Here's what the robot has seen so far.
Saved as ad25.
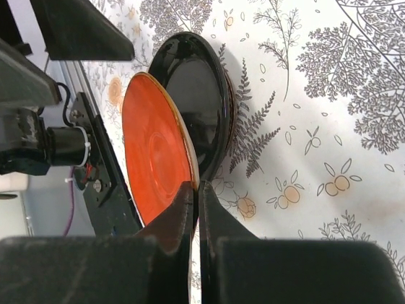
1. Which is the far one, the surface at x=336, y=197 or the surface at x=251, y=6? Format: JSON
{"result": "surface at x=251, y=6"}
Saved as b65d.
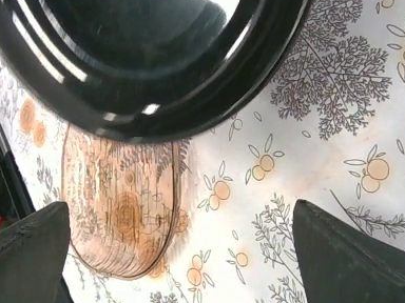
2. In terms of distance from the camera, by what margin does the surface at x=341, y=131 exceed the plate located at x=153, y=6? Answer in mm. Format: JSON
{"result_mm": 57}
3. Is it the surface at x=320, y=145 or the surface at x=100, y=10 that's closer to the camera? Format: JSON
{"result": "surface at x=100, y=10"}
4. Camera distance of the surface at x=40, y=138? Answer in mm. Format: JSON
{"result_mm": 432}
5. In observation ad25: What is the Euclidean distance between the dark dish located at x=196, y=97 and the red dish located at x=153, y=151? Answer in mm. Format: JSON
{"result_mm": 83}
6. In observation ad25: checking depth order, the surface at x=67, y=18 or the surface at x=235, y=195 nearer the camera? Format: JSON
{"result": "surface at x=67, y=18"}
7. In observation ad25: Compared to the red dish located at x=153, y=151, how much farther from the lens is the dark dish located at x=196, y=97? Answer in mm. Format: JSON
{"result_mm": 64}
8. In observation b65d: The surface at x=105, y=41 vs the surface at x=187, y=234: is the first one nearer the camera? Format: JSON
{"result": true}
